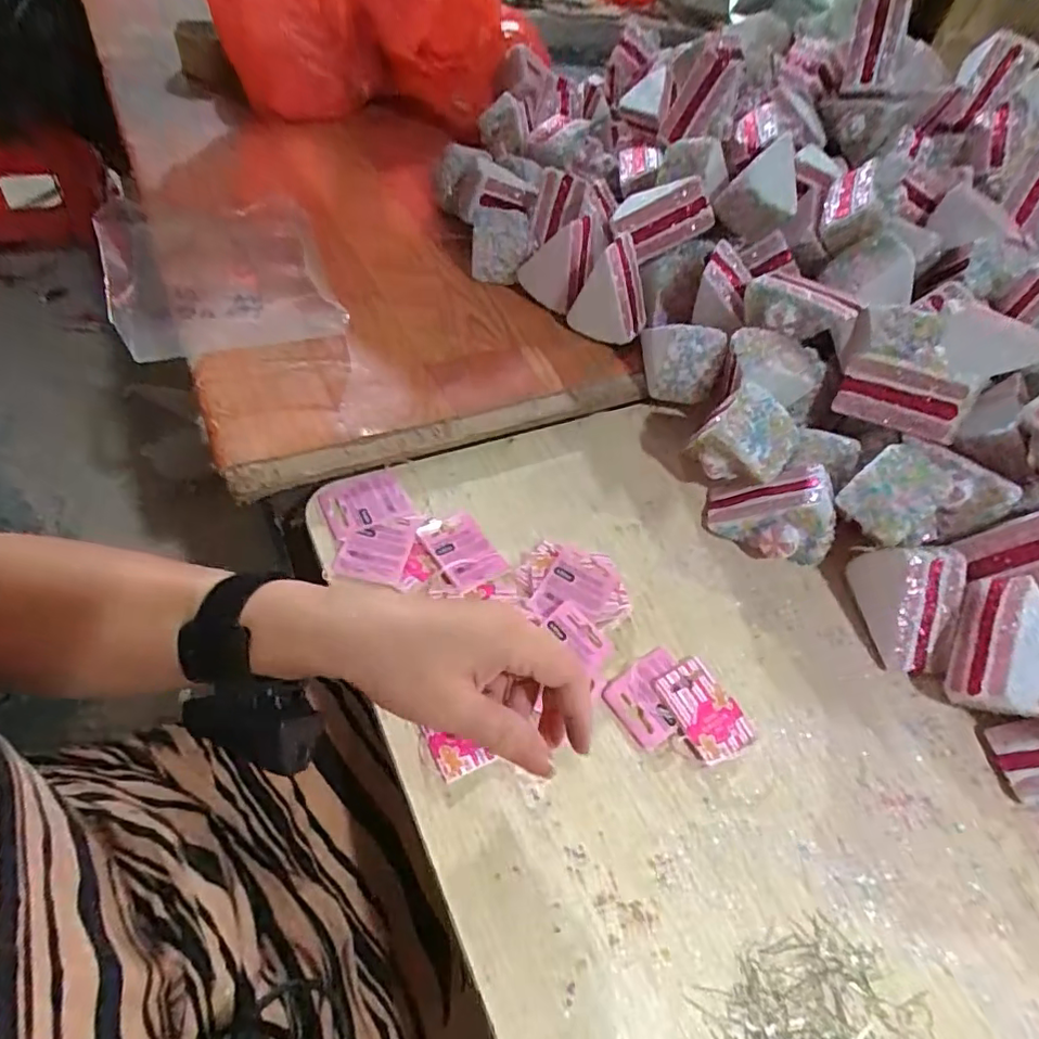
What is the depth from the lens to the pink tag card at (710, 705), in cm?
39.5
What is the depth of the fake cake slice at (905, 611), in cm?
43.4
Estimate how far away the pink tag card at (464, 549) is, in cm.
44.2
